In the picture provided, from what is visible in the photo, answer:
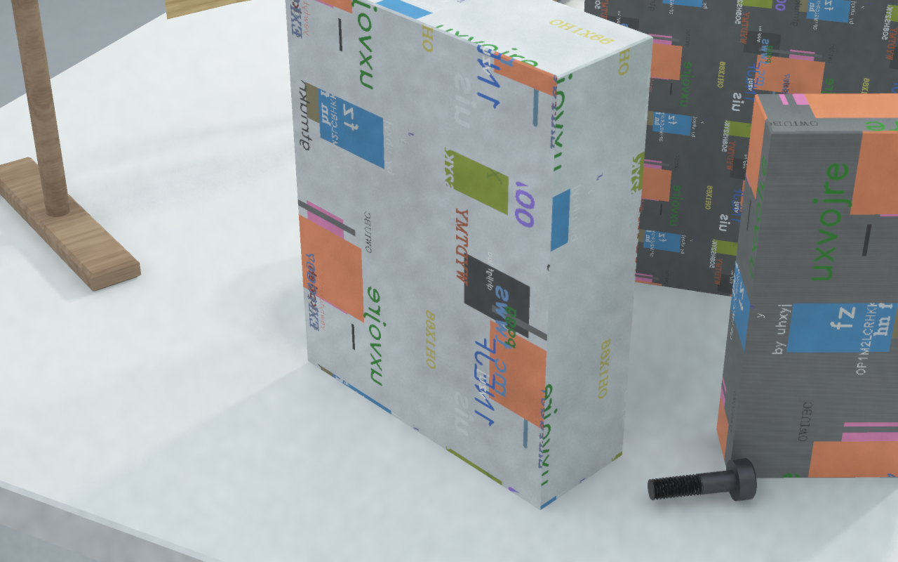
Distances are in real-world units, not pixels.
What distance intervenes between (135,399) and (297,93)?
7.13 inches

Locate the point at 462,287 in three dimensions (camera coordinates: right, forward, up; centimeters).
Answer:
(0.6, 66.8, -0.3)

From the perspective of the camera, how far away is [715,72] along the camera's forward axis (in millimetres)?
778

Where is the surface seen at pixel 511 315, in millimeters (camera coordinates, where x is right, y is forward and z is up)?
(27, 650, -15)

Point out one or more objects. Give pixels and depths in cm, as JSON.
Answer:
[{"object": "bolt", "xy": [709, 482], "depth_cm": 68.6}]

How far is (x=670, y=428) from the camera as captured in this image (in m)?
0.742

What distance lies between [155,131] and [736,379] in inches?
19.43

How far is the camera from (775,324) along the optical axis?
66.2cm

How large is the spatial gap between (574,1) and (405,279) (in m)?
0.584

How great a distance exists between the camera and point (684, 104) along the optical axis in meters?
0.792

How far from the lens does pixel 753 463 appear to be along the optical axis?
70.3 centimetres

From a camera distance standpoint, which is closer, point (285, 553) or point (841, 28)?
point (285, 553)

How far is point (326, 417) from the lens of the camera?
0.750m

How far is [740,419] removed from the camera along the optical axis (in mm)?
690

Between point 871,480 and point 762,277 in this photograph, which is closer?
point 762,277

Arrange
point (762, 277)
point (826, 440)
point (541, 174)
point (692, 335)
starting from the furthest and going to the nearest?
point (692, 335), point (826, 440), point (762, 277), point (541, 174)

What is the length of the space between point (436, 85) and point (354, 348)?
0.173 meters

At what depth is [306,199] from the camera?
0.733 meters
